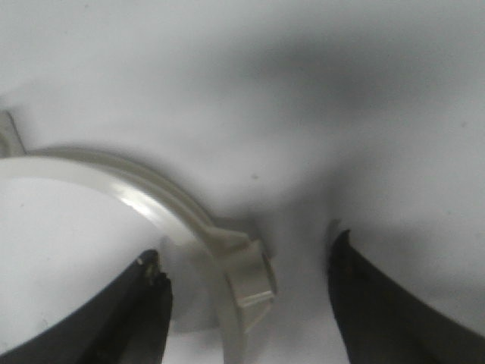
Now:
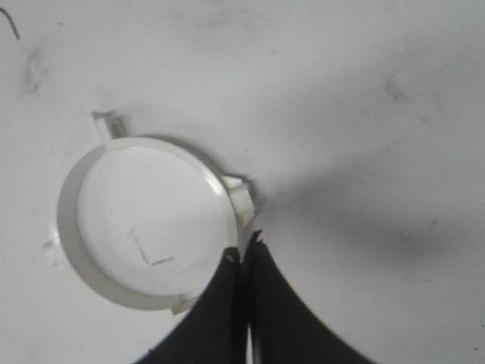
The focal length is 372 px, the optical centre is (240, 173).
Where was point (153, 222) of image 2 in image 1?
hidden
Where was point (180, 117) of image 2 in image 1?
[125, 112]
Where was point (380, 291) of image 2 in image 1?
out of view
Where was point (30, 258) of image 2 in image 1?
out of view
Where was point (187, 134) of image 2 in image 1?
[140, 145]
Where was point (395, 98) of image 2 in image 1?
out of view
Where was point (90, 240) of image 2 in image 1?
out of view
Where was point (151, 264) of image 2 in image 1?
out of view
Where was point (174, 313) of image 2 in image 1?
out of view
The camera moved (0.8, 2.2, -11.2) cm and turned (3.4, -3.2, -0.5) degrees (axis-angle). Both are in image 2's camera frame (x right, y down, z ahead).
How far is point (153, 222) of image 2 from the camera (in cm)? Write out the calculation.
In image 1: hidden, so can't triangulate
Depth by eye: about 24.5 cm
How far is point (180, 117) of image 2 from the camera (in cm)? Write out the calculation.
In image 1: (125, 112)
Lens distortion: small
Without the rotation = (125, 112) rotated by (-3.4, 3.2, 0.5) degrees = (149, 134)
Parallax in x = 149 - 180 = -31 px
Pixels from centre = 149 - 240 = -91 px
Depth = (focal length * move right - pixels from centre * move ahead) / parallax = (372 * 0.8 - (-91) * (-11.2)) / (-31) = (297.6 - 1019.2) / (-31) = -721.6 / (-31) = 23.3 cm
